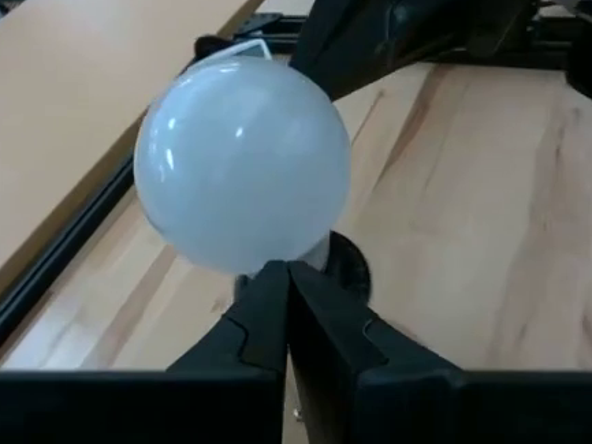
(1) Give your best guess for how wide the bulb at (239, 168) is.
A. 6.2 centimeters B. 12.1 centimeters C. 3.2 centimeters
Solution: A.
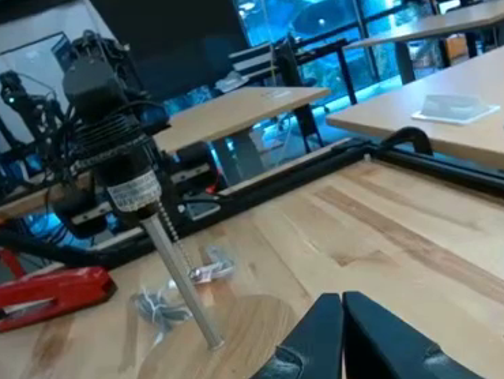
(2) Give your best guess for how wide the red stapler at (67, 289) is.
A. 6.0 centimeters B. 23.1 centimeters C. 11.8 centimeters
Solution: A.
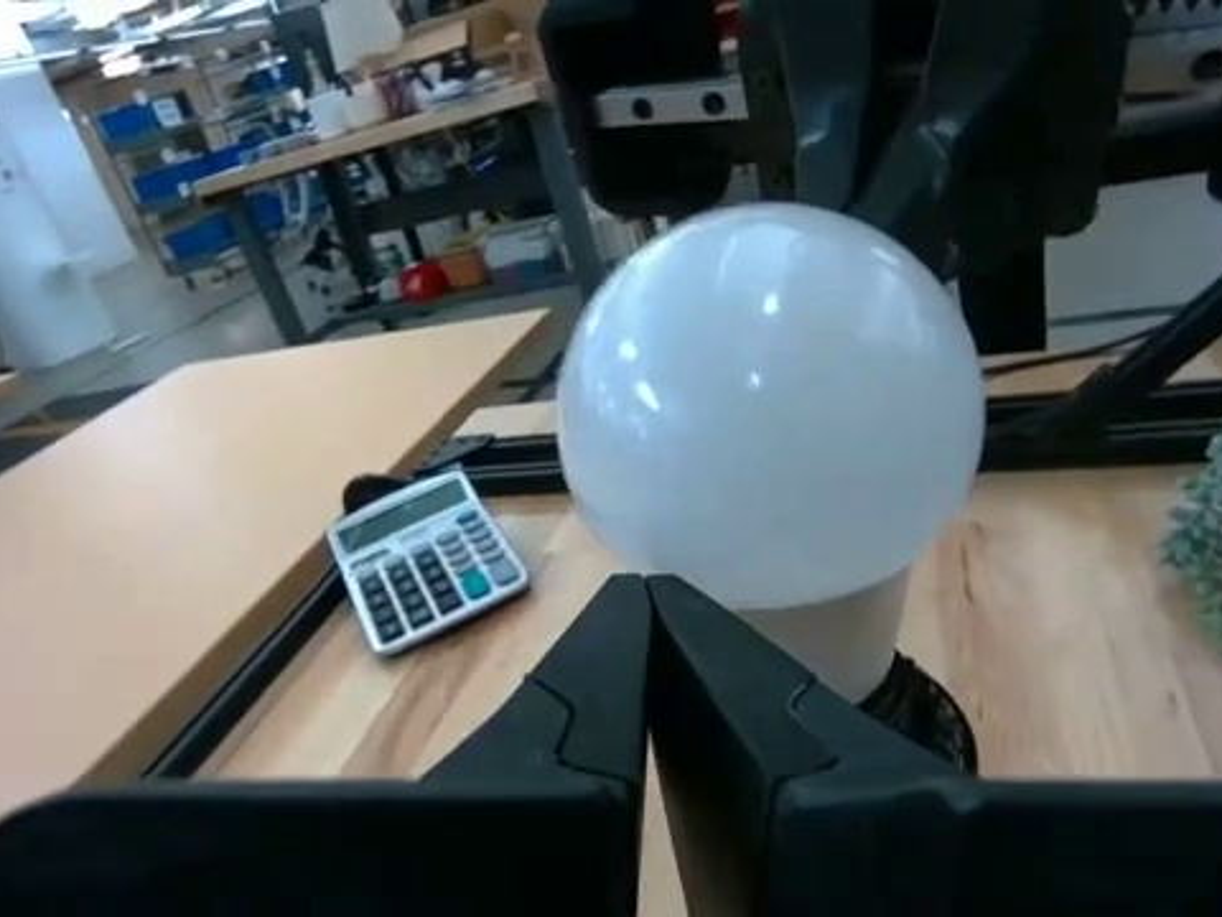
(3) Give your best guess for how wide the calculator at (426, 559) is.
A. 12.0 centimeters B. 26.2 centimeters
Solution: A.
